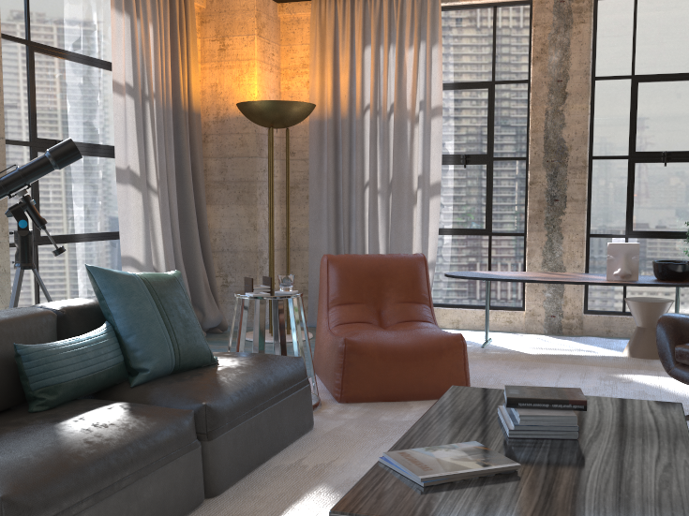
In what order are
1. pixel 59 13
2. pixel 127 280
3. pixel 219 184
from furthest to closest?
pixel 219 184
pixel 59 13
pixel 127 280

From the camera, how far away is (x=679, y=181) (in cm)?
650

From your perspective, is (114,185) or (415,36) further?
(415,36)

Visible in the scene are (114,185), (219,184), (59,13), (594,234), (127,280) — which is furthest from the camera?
(219,184)

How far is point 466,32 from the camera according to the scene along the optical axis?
274 inches

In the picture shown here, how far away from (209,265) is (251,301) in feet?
1.94

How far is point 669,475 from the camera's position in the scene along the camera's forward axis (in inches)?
91.5

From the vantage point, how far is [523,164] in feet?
22.6

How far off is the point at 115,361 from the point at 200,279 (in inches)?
134

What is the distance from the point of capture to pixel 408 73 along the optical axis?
6901mm

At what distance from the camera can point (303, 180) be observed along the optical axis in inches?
293

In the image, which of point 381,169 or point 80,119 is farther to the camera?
point 381,169

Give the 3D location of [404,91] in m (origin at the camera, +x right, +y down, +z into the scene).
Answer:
(0.49, -1.37, 6.90)

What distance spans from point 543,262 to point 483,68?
1682 millimetres

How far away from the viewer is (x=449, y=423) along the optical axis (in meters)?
2.86

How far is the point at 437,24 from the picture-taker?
684 centimetres

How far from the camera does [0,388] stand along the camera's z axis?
9.10 ft

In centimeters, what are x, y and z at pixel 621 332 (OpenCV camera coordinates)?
(223, 60, 665)

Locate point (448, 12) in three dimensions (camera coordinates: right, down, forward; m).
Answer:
(0.87, -2.05, 7.00)

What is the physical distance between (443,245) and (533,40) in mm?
1817

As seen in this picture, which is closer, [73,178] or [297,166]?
[73,178]

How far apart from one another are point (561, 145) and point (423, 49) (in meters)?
1.39

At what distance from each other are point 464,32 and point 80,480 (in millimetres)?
5578
